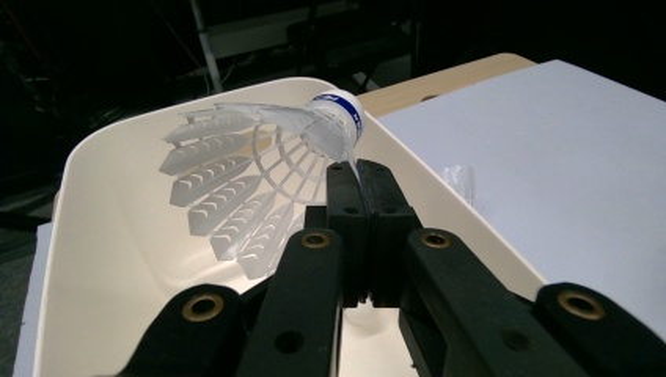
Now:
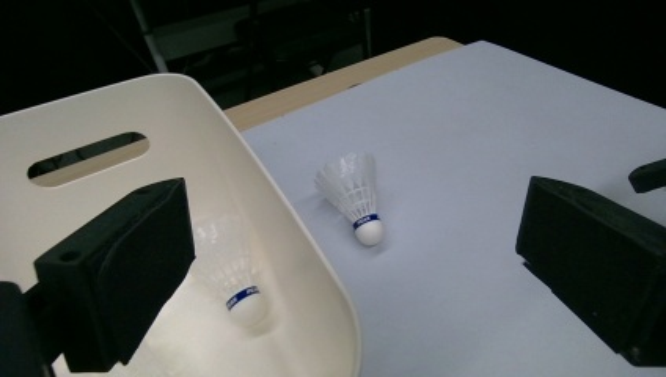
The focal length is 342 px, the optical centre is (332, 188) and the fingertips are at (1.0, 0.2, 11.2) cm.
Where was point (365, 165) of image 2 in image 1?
[468, 178]
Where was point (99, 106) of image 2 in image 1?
[250, 101]
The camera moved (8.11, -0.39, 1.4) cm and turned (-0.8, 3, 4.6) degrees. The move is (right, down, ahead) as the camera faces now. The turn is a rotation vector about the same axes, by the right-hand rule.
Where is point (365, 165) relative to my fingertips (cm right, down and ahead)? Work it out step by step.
Match in image 1: (468, 178)
Lens distortion: small
Corrected for the turn = (468, 178) rotated by (0.8, -3, -4.6) degrees = (446, 163)
Parallax in x = 446 - 365 = 81 px
Pixels from centre = 446 - 332 = 114 px
Depth = (focal length * move right - pixels from centre * move ahead) / parallax = (342 * 8.11 - 114 * 1.4) / 81 = (2773.62 - 159.6) / 81 = 2614.02 / 81 = 32.3 cm
Right of the camera = (x - centre x) * depth / focal length = (365 - 332) * 32.3 / 342 = 3.1 cm
Down from the camera = (y - centre y) * depth / focal length = (165 - 188) * 32.3 / 342 = -2.2 cm
Offset = (right, down, depth) - fingertips = (3.1, -2.2, 32.3) - (1.0, 0.2, 11.2) = (2.1, -2.4, 21.1) cm
Would the fingertips close on that exact spot? no
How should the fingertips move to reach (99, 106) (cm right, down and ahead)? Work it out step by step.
Match in image 1: (250, 101)
Lens distortion: small
Corrected for the turn = (250, 101) rotated by (0.8, -3, -4.6) degrees = (223, 102)
Parallax in x = 223 - 99 = 124 px
Pixels from centre = 223 - 332 = -109 px
Depth = (focal length * move right - pixels from centre * move ahead) / parallax = (342 * 8.11 - (-109) * 1.4) / 124 = (2773.62 - (-152.6)) / 124 = 2926.22 / 124 = 23.6 cm
Right of the camera ≈ -16.3 cm
Down from the camera ≈ -5.7 cm
Offset = (right, down, depth) - fingertips = (-16.3, -5.7, 23.6) - (1.0, 0.2, 11.2) = (-17.3, -5.9, 12.4) cm
Would the fingertips close on that exact spot? no
